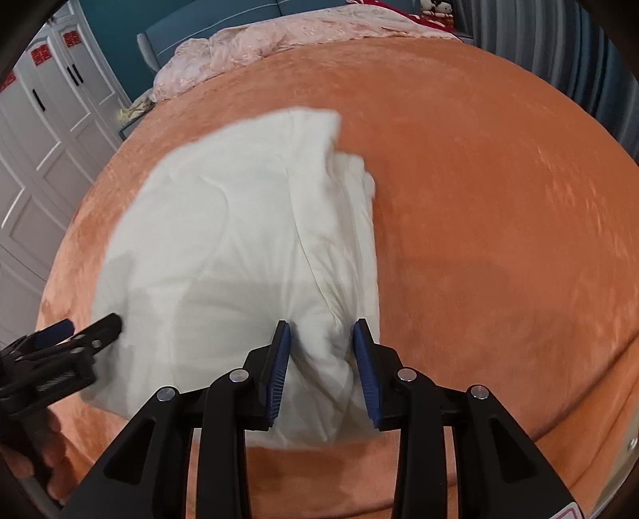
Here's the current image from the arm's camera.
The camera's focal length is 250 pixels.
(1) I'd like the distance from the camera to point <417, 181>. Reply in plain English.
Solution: Point <417, 181> lies at roughly 23.0cm from the camera.
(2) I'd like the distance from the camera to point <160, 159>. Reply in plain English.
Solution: Point <160, 159> lies at roughly 44.5cm from the camera.
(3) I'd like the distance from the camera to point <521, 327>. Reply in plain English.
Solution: Point <521, 327> lies at roughly 13.6cm from the camera.
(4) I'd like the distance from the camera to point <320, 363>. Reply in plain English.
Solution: Point <320, 363> lies at roughly 11.6cm from the camera.
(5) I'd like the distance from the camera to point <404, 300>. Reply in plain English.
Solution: Point <404, 300> lies at roughly 17.3cm from the camera.
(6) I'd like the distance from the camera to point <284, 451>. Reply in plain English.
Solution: Point <284, 451> lies at roughly 13.6cm from the camera.
